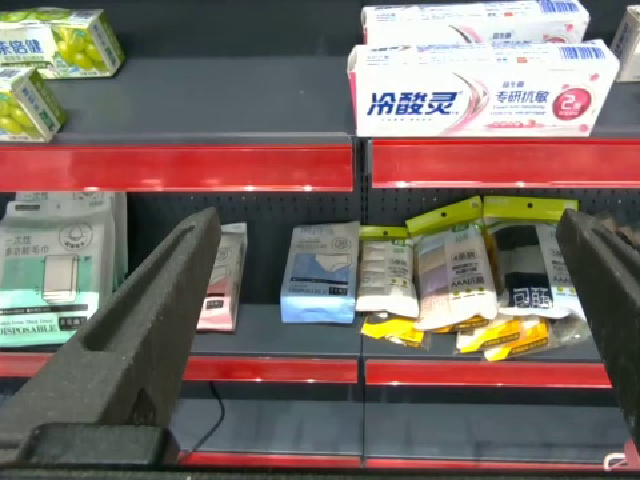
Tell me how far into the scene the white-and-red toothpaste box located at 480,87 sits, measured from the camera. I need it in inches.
12.3 inches
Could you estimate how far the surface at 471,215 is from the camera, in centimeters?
73.1 centimeters
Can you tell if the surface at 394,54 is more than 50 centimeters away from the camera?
no
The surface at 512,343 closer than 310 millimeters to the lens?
no
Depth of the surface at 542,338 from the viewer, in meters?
0.618 meters
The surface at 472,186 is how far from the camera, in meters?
0.354 meters
